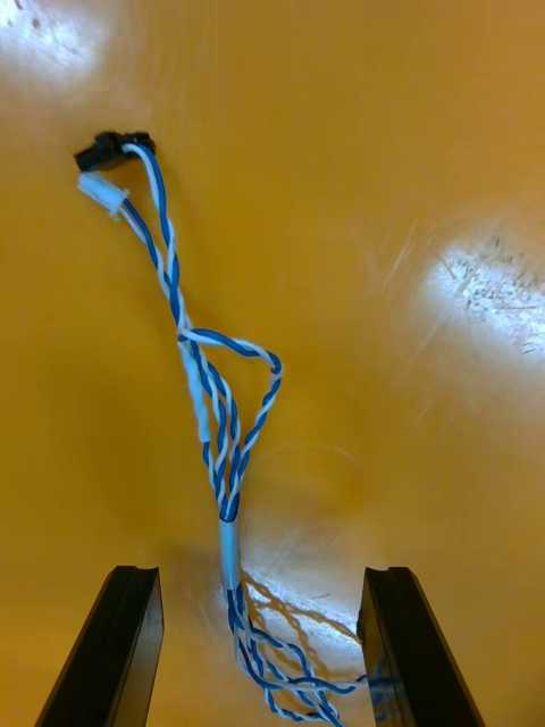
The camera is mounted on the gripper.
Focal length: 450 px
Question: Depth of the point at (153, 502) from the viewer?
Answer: 11.1 centimeters.

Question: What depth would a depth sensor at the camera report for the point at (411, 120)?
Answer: 8.7 centimeters.

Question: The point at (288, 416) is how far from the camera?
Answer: 10.6 centimeters.

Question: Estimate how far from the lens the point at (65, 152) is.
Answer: 8.6 centimeters.

